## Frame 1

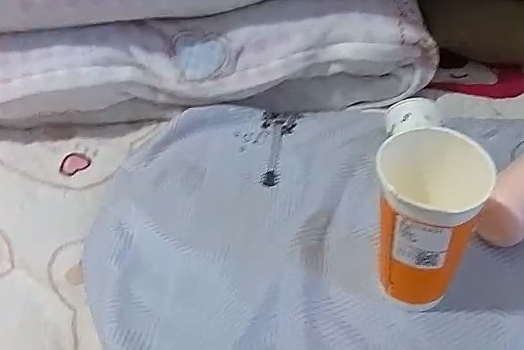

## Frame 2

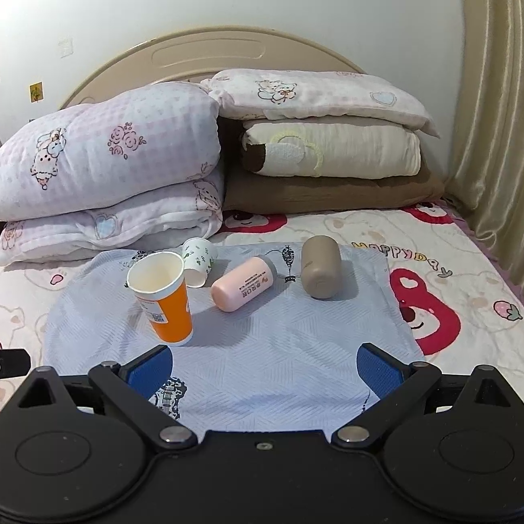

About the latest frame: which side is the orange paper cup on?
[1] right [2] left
[2]
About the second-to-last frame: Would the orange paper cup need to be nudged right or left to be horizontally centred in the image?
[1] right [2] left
[2]
